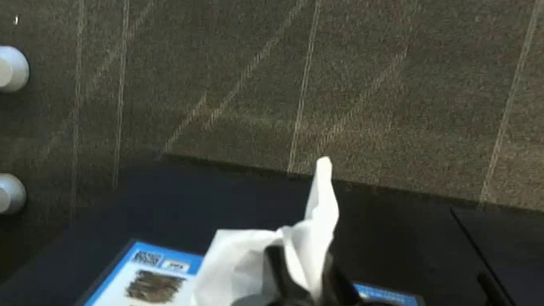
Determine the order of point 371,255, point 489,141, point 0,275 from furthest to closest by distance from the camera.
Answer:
point 0,275
point 489,141
point 371,255

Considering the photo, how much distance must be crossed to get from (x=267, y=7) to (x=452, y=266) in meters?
0.48

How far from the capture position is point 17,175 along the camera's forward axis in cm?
105.9

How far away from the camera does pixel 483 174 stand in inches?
37.43

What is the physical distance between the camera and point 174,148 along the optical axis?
1005 millimetres

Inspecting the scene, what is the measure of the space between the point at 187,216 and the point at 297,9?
0.40 m

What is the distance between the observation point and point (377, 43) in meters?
0.93

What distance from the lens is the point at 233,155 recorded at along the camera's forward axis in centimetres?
99.5

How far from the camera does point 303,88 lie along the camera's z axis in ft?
3.13

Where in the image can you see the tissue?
[235, 261]

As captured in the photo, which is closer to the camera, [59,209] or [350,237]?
[350,237]

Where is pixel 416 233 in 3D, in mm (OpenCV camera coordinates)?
(175, 101, 750)

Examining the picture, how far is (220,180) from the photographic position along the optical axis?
0.85 meters

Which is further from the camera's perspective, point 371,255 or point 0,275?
point 0,275

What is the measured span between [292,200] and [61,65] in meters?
0.48

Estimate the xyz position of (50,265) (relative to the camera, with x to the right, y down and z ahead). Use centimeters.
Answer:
(-20.1, 10.2, 51.2)

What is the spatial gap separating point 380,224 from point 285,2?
37.7cm

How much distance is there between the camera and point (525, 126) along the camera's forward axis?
930mm
